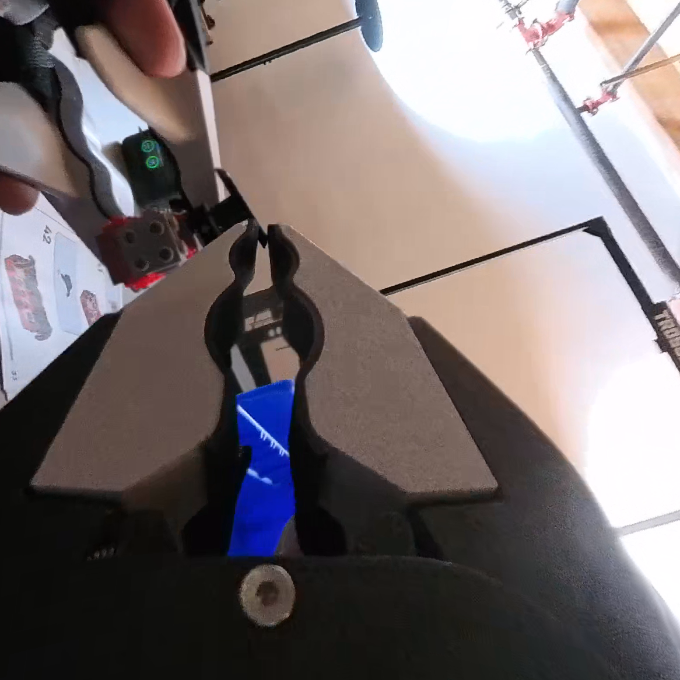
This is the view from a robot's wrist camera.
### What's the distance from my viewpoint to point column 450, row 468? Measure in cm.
Roughly 7.5 centimetres from the viewpoint.

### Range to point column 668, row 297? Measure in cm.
It's roughly 274.5 centimetres from the lens.

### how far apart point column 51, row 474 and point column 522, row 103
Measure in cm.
Estimated: 339.8 centimetres.

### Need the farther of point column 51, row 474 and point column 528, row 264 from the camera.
Probably point column 528, row 264.

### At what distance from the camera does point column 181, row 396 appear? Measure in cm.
The camera is 7.7 centimetres from point column 181, row 396.

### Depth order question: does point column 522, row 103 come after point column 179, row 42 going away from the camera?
yes

